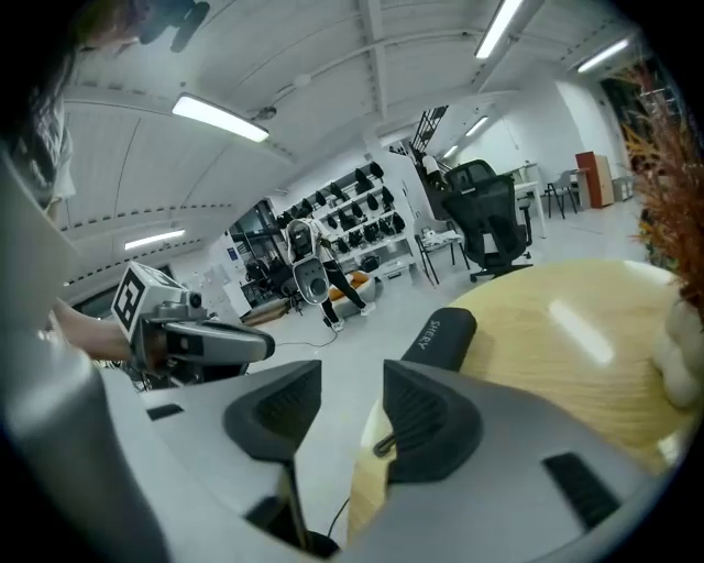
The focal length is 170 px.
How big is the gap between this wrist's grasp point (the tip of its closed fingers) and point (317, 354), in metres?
1.74

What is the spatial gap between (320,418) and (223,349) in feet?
3.93

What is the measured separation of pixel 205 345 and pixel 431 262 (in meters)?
2.83

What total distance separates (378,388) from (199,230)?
4728 mm

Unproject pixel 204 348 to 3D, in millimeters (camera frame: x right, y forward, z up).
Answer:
(-137, 117, -66)

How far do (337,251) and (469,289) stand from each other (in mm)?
2044

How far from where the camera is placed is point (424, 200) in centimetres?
408.8

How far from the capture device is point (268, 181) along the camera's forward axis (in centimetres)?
302.7

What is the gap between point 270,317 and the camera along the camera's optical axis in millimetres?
3375

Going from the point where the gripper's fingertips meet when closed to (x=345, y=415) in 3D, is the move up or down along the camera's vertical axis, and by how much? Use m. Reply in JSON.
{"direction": "down", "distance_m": 0.832}

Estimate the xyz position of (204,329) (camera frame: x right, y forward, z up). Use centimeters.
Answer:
(-14.3, 12.6, -5.1)

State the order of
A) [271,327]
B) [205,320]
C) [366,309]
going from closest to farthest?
[205,320] → [366,309] → [271,327]

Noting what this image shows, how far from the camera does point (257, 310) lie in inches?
163.54

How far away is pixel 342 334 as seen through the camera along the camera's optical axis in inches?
70.52

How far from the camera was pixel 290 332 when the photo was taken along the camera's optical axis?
2.40 metres

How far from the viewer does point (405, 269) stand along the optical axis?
2048 mm

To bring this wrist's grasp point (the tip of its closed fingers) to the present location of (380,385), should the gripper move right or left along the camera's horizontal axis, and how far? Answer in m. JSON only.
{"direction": "right", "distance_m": 0.204}

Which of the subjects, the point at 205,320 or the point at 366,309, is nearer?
the point at 205,320

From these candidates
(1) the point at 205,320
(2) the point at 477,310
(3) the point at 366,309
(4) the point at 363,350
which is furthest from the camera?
(3) the point at 366,309

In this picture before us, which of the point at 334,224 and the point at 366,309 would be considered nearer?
the point at 366,309

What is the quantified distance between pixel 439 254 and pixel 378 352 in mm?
2133

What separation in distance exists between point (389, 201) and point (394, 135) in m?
7.00

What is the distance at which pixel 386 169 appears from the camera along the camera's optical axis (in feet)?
7.84

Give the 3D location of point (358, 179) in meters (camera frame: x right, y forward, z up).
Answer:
(0.103, 2.256, 1.444)

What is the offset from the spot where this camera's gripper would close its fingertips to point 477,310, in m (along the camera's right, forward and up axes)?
(0.238, 0.149, -0.009)

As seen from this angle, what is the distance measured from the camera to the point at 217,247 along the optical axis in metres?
4.20

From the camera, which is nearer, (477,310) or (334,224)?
(477,310)
